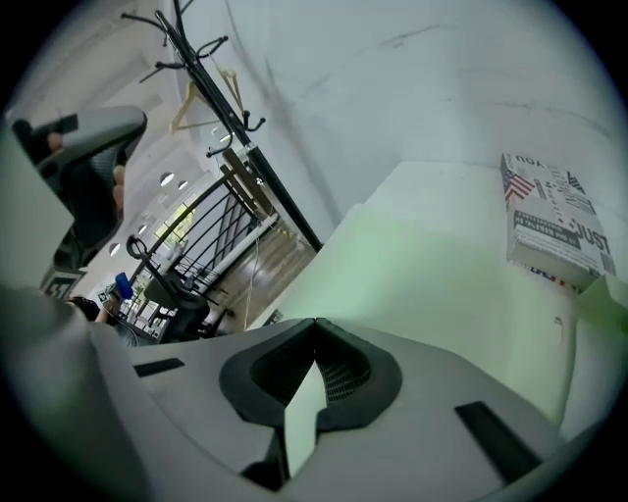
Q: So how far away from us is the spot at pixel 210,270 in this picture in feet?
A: 6.6 ft
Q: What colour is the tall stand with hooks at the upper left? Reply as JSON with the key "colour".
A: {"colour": "black"}
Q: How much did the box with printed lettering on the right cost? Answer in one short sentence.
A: I can't tell the box's price from the photo.
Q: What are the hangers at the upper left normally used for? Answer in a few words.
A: Hanging up clothes
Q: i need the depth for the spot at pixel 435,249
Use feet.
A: 0.5 ft
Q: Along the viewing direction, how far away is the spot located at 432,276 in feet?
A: 0.5 ft
